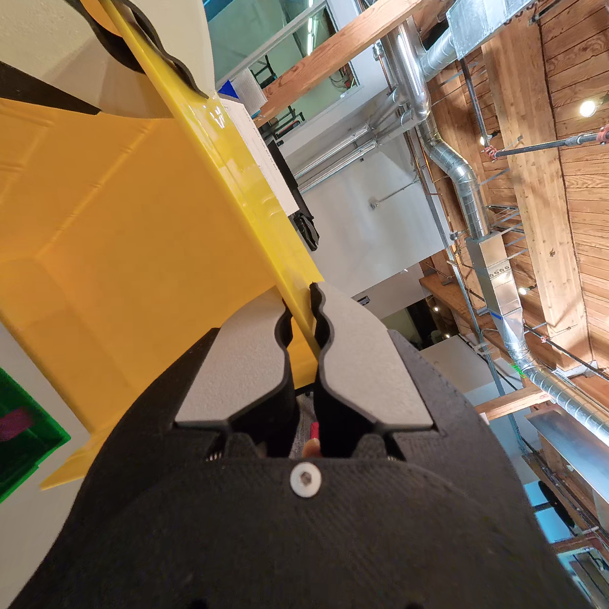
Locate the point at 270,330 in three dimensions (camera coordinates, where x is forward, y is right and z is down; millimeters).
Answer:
(93, -12, 9)

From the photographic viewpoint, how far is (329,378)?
0.07m

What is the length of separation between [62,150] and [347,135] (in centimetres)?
465.4

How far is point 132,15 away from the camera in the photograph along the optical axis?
98 mm

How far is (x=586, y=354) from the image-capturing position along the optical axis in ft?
11.29

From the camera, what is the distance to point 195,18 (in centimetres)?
9.9

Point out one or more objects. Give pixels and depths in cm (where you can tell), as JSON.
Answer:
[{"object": "yellow box", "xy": [125, 214], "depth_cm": 21.1}, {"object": "green box", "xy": [23, 438]}, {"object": "wooden ceiling", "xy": [560, 197], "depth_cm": 264.7}]

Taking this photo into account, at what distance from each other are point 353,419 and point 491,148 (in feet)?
11.12

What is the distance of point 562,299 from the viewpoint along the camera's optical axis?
3118mm

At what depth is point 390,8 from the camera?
2049 mm

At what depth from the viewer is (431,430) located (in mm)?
62

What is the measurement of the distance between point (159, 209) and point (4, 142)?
0.08 m

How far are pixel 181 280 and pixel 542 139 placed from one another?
11.852 feet

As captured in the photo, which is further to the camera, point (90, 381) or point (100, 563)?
point (90, 381)

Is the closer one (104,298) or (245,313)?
(245,313)

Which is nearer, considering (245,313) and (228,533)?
(228,533)

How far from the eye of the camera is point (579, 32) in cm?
190.9

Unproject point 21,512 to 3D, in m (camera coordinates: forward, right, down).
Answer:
(0.289, -0.320, 0.235)
